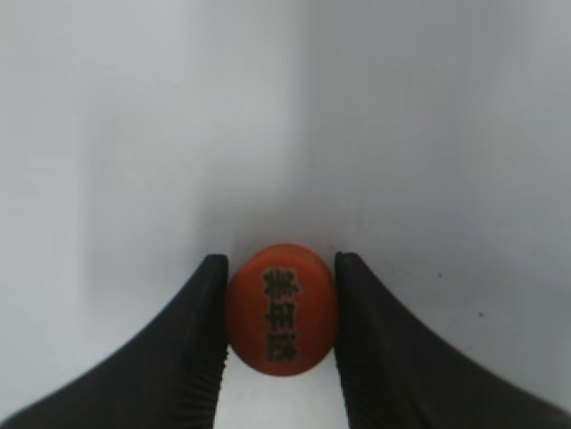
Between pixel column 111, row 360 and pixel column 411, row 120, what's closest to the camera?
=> pixel column 111, row 360
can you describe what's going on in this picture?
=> a round orange-red cap with dark chinese characters on it sits between two black gripper fingers. the background is a plain, blurry pale grey surface with a few tiny dark specks.
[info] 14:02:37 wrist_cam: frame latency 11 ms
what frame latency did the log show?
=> the log showed a frame latency of 11 ms.
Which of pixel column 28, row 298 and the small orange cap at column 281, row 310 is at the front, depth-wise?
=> small orange cap at column 281, row 310
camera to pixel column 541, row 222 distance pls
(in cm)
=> 10.5
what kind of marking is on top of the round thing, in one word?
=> writing
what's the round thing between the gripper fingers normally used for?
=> closing a drink bottle
